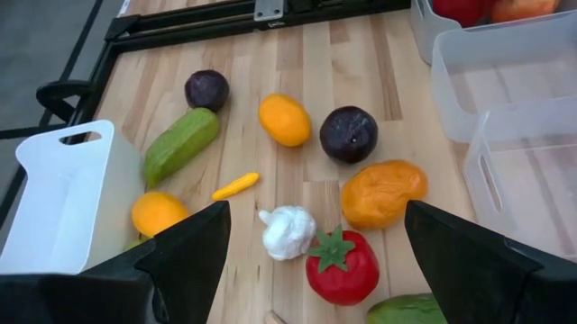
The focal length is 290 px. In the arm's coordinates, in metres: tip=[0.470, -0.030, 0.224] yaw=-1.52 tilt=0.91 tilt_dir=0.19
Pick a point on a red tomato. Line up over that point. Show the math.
Red tomato: pixel (343, 268)
Spot straight below the gripper: (337, 287)
Error right in the image ≈ 0.006 m
Error up in the image ≈ 0.014 m
Image right, in the arm's axes = (cos(yaw), sin(yaw)) = (cos(-1.52), sin(-1.52)) = (0.051, -0.999)
Image up, in the arm's axes = (-sin(yaw), cos(yaw)) = (0.999, 0.051)
Move = error right * image right + error up * image up = 0.006 * (0.051, -0.999) + 0.014 * (0.999, 0.051) = (0.014, -0.005) m
New position = tip + move = (0.470, -0.030) + (0.014, -0.005) = (0.484, -0.035) m
Length of the move = sqrt(0.014^2 + (-0.005)^2) = 0.015 m
Lined up before the move (within 0.02 m)? 0.015 < 0.02, so yes
